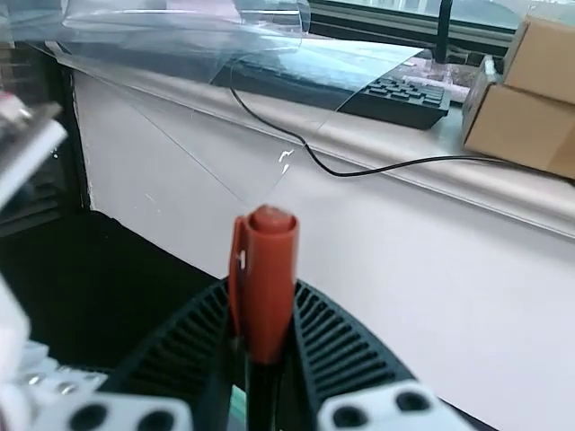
pixel 417,175 camera distance: 36 cm
camera range to pixel 502,318: 39 cm
depth of pixel 70,256: 57 cm
